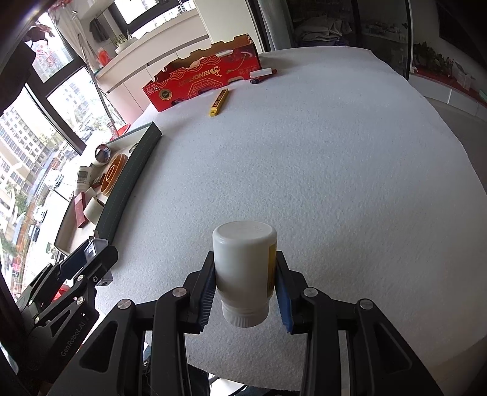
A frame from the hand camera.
If I tell someone to run a cable straight from the camera to one object, which needs less cable, the yellow cutter or the white bottle at [244, 246]?
A) the yellow cutter B) the white bottle

B

With two side-by-side cameras at this spot, which would have the bigger pixel offset between views: the white bottle at [244, 246] or the yellow cutter?
A) the white bottle B) the yellow cutter

A

